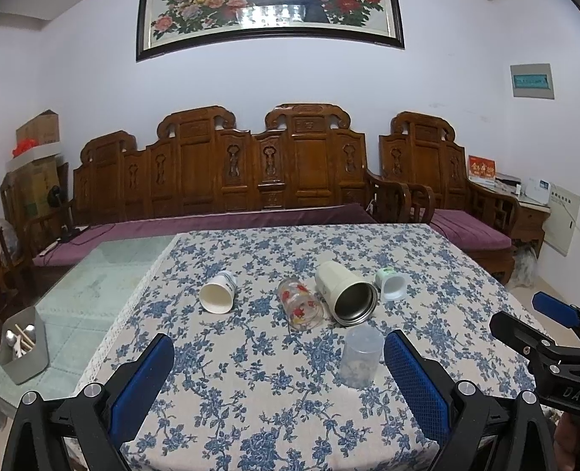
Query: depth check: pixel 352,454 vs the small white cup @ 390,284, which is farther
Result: The small white cup @ 390,284 lies farther out.
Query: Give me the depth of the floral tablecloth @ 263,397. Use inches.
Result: 12.5 in or so.
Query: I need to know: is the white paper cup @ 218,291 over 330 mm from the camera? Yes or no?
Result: Yes
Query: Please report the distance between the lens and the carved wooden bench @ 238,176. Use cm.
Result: I'd estimate 153.0 cm.
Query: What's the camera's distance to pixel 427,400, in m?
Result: Approximately 0.067 m.
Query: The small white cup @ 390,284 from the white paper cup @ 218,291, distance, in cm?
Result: Just about 35.3 cm.
